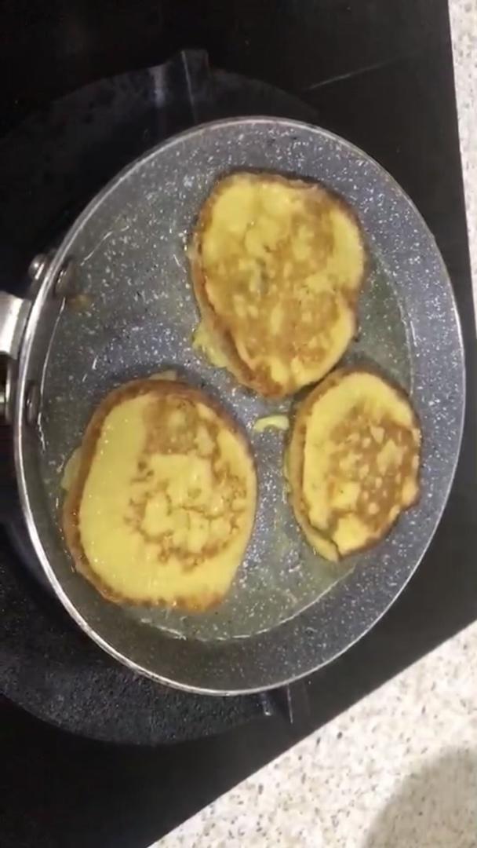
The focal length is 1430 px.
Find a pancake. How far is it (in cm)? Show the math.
Position in the image: (161, 498)
Opposite edges: (159, 603), (162, 381)
Span in the image = sqrt((162 - 159)^2 + (603 - 381)^2) = 222 px
Physical span: about 10.4 cm
Depth = focal length * physical span / span in the image = 1430 * 10.4 / 222 = 67.0 cm
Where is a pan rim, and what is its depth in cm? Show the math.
Position in the image: (22, 395)
Opposite edges: (170, 684), (242, 119)
Span in the image = sqrt((242 - 170)^2 + (684 - 119)^2) = 570 px
Physical span: about 24.5 cm
Depth = focal length * physical span / span in the image = 1430 * 24.5 / 570 = 61.5 cm
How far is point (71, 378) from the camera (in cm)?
65.3
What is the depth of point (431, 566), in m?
0.850
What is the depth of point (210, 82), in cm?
72.9
